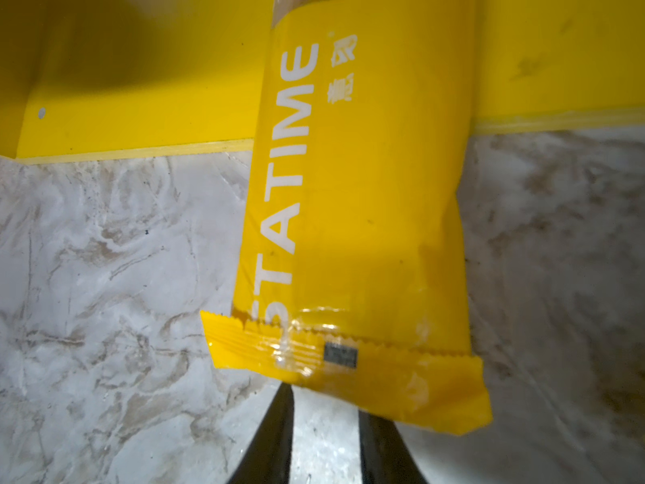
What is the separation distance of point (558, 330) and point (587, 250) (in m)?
0.027

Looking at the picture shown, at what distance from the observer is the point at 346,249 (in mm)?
80

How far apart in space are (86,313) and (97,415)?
63 mm

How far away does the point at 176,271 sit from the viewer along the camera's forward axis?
6.45 inches

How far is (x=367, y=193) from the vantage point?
0.082m

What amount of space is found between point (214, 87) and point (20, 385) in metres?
0.264

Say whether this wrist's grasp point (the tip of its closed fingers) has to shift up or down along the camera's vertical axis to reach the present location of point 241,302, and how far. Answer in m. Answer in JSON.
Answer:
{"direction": "up", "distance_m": 0.030}

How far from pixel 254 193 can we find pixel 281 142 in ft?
0.065

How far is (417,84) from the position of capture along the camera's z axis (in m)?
0.084

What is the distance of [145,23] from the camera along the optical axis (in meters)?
0.187

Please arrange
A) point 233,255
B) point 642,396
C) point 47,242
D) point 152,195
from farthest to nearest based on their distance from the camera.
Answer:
1. point 47,242
2. point 152,195
3. point 233,255
4. point 642,396

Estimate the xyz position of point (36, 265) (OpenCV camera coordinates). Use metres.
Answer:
(-0.238, 0.018, 0.228)

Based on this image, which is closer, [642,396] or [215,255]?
[642,396]

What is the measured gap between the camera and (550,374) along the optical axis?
90mm

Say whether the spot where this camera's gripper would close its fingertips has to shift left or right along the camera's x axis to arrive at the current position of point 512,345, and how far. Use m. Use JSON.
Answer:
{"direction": "right", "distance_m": 0.067}

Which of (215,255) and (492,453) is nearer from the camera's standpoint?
(492,453)

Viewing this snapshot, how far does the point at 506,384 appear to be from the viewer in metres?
0.094

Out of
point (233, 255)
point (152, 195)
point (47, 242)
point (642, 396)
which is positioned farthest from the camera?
point (47, 242)

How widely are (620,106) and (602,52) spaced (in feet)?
0.058

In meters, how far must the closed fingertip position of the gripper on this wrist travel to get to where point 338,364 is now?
0.027

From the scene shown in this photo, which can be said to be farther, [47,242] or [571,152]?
[47,242]

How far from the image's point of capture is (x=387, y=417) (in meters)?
0.072

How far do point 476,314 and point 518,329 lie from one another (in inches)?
0.53

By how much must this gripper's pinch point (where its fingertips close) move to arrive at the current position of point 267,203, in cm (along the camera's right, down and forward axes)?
(-1.9, -6.2, 0.0)

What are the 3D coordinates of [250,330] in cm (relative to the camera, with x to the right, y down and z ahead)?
(-2.4, 2.7, 8.9)

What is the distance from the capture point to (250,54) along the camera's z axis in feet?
0.476

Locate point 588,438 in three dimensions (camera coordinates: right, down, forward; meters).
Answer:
(0.084, 0.058, 0.085)
